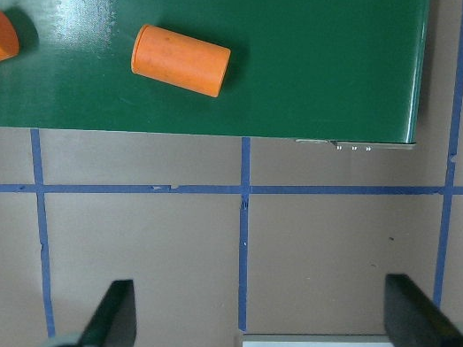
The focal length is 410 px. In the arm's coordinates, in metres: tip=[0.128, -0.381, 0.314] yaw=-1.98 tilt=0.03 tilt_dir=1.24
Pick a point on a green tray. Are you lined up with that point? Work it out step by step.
Green tray: at (327, 53)
Where the gripper would land: (244, 156)
Offset right in the image ~ 0.080 m
Offset up in the image ~ 0.109 m
Image right, in the arm's axes = (cos(yaw), sin(yaw)) = (cos(-1.98), sin(-1.98)) = (-0.398, -0.917)
Image up, in the arm's axes = (-sin(yaw), cos(yaw)) = (0.917, -0.398)
Move = offset right * image right + offset up * image up = 0.080 * (-0.398, -0.917) + 0.109 * (0.917, -0.398) = (0.068, -0.117) m
New position = tip + move = (0.128, -0.381) + (0.068, -0.117) = (0.196, -0.498) m
Length of the move = sqrt(0.068**2 + (-0.117)**2) = 0.135 m
Lined up (within 0.02 m)? 0.135 >= 0.02, so no
